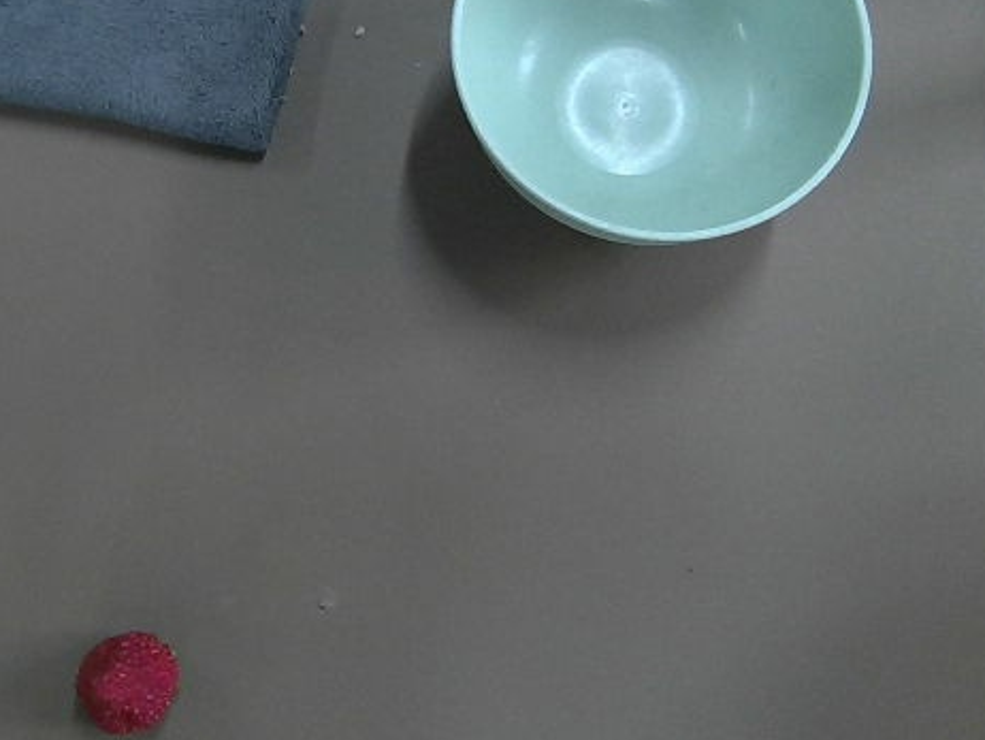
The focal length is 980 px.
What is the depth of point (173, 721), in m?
0.333
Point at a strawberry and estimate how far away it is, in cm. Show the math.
Position in the image: (126, 681)
Opposite edges: (77, 683), (180, 683)
Size in the image = 180 - 77 = 103 px
Physical size ≈ 3.3 cm
Distance = focal length * physical size / size in the image = 980 * 3.3 / 103 = 31.4 cm
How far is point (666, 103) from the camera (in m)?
0.367
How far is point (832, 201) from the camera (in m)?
0.363
